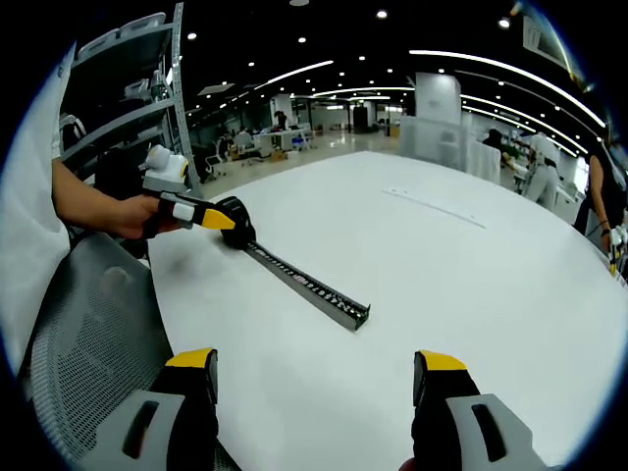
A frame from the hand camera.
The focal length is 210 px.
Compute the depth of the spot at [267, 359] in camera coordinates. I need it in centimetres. ~18.5 cm
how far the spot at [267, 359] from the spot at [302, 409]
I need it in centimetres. ~6.4 cm
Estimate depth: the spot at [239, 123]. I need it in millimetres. ~4930 mm
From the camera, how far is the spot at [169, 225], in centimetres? ~28.4 cm
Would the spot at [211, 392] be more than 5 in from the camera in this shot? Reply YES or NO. NO
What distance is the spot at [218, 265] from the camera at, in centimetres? ~32.9 cm
